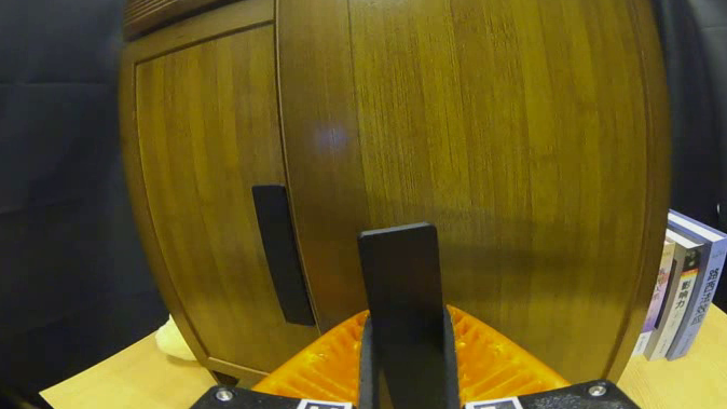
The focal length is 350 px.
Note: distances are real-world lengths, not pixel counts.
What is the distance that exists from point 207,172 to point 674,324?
2.153 ft

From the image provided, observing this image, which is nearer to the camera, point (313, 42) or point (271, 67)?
point (313, 42)

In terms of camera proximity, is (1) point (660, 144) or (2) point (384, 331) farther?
(1) point (660, 144)

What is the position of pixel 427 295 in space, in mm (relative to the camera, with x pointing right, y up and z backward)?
(26, -44, -139)

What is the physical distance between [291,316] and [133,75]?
0.34 metres

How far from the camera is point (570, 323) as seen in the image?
0.21m

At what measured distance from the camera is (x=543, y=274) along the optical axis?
0.19 metres

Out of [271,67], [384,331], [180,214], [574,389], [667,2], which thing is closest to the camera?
[574,389]

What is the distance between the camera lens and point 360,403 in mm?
84

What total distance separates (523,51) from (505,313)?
0.579ft

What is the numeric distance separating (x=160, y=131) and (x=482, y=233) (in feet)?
1.10

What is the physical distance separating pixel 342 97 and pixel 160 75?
280mm

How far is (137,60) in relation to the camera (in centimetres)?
30.8

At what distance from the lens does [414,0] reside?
144 mm

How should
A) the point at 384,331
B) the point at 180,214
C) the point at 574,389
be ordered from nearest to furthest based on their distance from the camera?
the point at 574,389
the point at 384,331
the point at 180,214

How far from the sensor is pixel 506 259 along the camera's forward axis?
0.18m

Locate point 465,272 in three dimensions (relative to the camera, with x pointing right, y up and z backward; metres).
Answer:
(0.054, -0.043, -0.181)

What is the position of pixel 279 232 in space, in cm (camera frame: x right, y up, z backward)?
(-6.7, -2.6, -27.1)

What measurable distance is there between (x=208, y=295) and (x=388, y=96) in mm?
346

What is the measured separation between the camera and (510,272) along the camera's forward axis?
18.7 centimetres

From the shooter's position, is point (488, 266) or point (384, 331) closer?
point (384, 331)

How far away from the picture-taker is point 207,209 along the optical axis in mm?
331

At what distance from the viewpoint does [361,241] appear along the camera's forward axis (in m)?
0.14
